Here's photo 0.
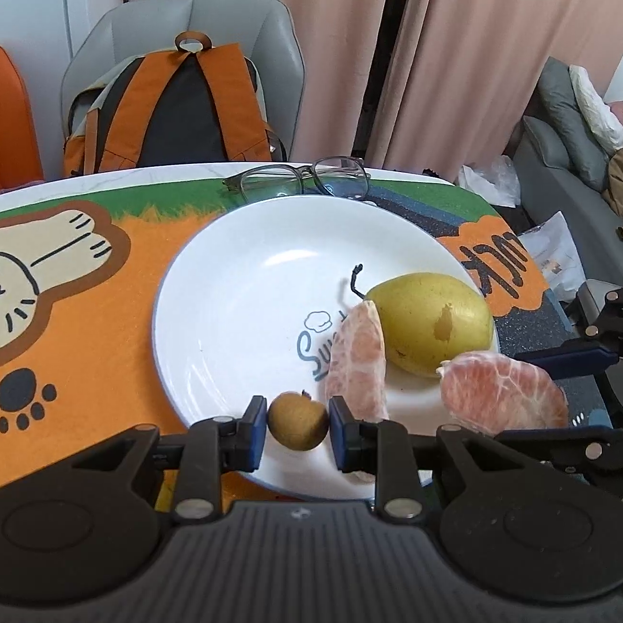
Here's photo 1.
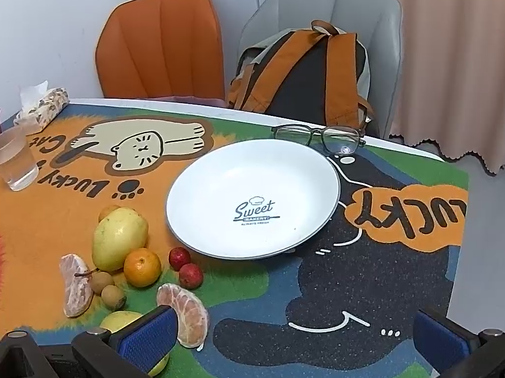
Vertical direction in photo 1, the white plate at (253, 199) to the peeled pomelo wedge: down.
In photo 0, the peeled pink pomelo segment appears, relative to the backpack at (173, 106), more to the right.
